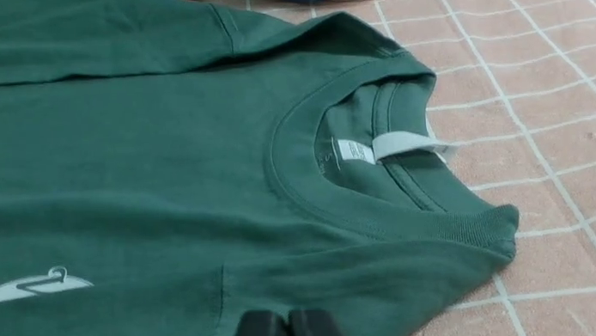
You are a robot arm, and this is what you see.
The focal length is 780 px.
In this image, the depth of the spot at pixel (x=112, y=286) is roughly 35.1 cm.
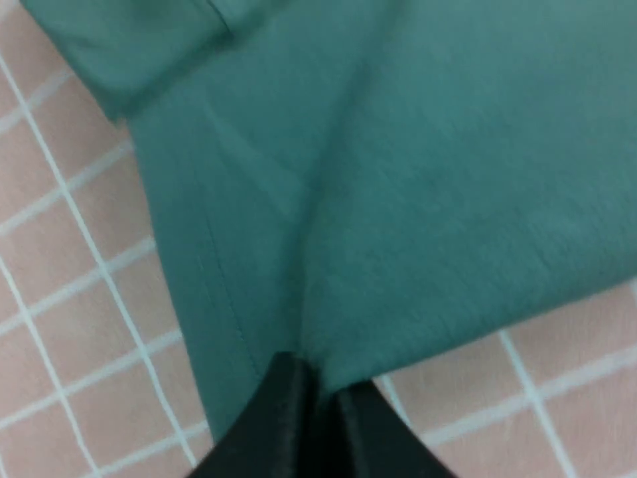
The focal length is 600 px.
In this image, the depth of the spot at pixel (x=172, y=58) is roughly 18.9 cm.
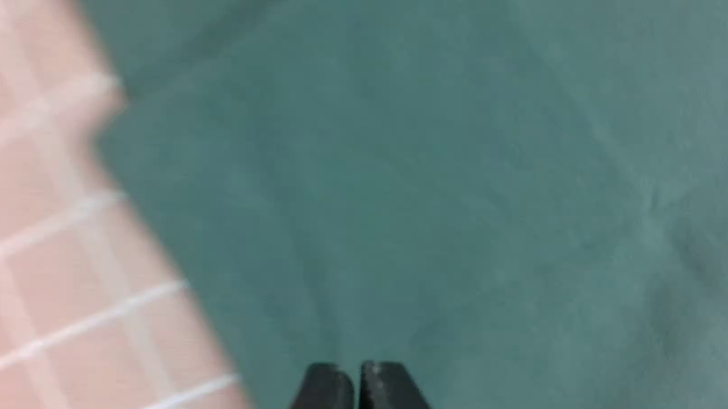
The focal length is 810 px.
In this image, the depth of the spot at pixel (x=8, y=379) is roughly 32.8 cm.
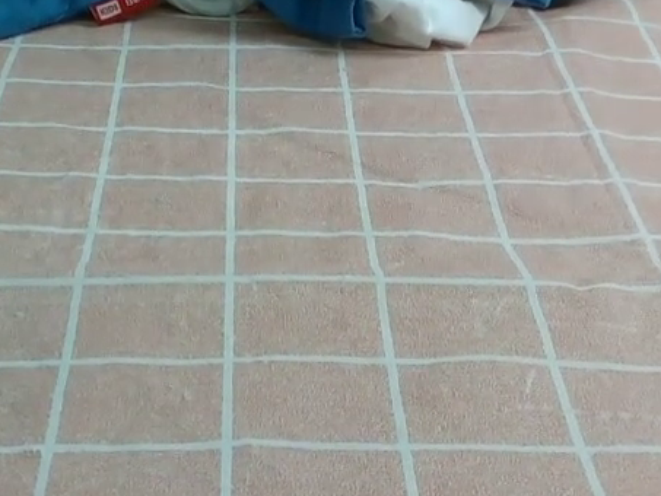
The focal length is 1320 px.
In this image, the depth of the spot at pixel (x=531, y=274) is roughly 45.0 cm.
